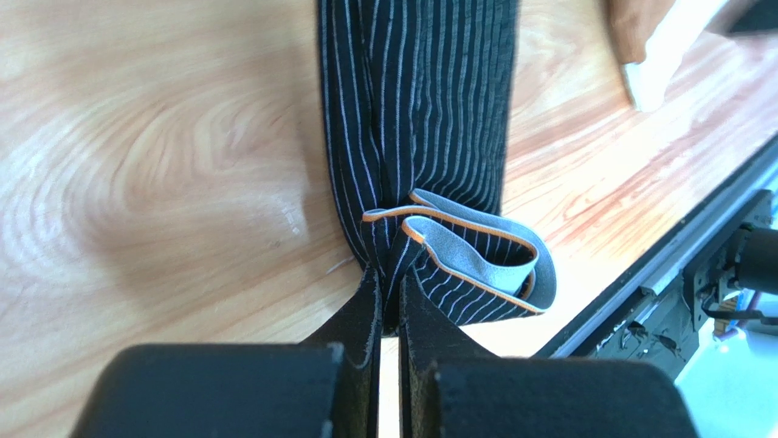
<question>How far is it, along the gripper's heading, from the fingertips to the black pinstriped fabric underwear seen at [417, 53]? Give it in cm. Tell me briefly.</question>
<answer>6.5 cm forward.</answer>
<question>What lateral offset separates the black pinstriped fabric underwear from the gripper's fingertips? Give it in cm. Tell me briefly.</question>
<answer>0.9 cm right or so.</answer>
